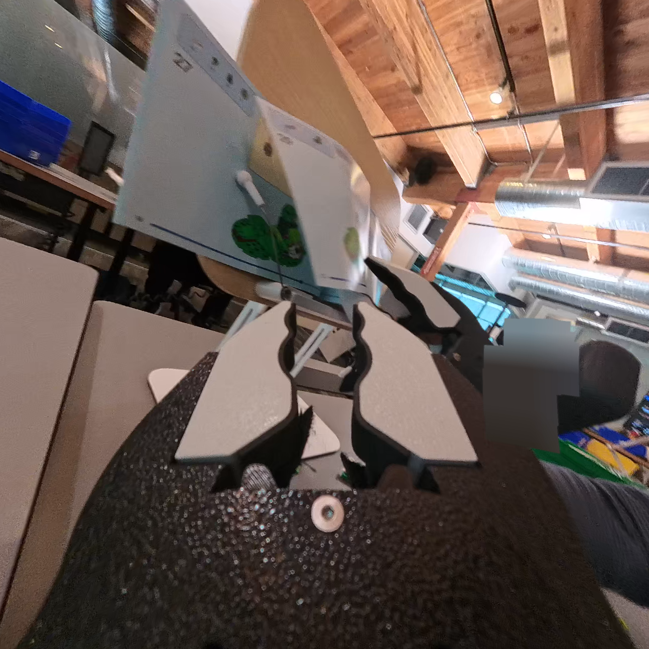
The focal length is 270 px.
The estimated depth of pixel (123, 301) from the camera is 1.66 meters.
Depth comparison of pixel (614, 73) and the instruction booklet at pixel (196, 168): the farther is pixel (614, 73).
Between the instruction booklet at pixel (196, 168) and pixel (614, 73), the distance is 3.67 meters.
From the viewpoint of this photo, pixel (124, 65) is 2.57 meters away.
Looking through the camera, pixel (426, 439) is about 0.07 meters away.
